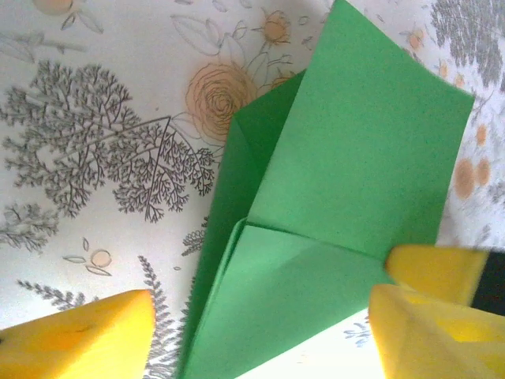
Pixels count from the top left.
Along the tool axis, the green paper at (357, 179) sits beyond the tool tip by 6.3 centimeters.
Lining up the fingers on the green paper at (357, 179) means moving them 4.6 centimeters right and 1.3 centimeters up.
